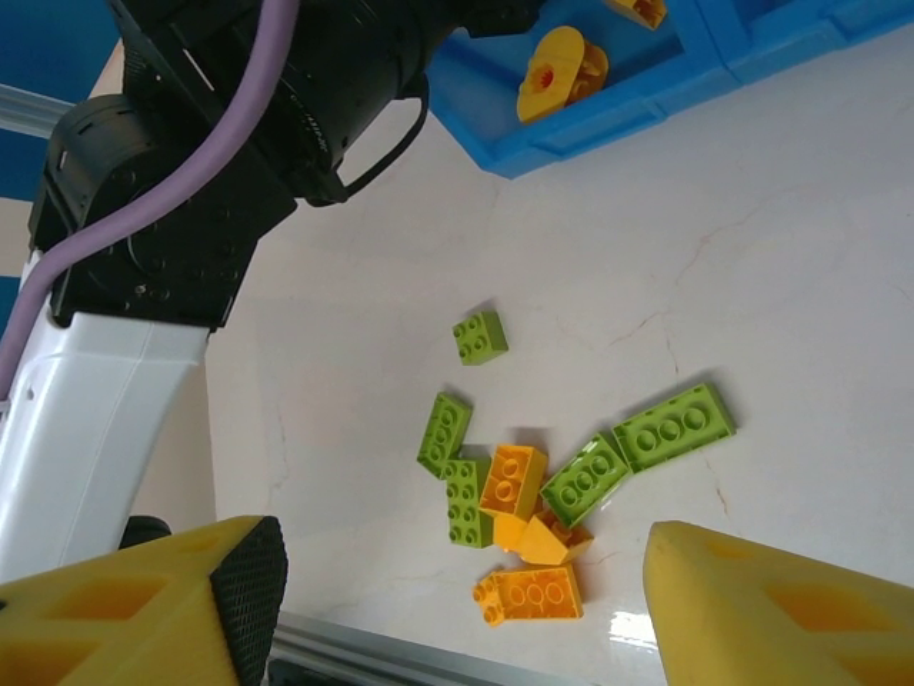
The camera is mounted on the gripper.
1. If we moved the green lego at (597,470) instead of the camera, which way sideways would it need to go to be horizontally centred in the photo?
Left
2. To be placed on the green lego at (597,470), does the blue tray at (711,46) have to go down or up in the frame?
Down
3. Centring the blue tray at (711,46) horizontally in the frame: does it need to travel right or left?
Left
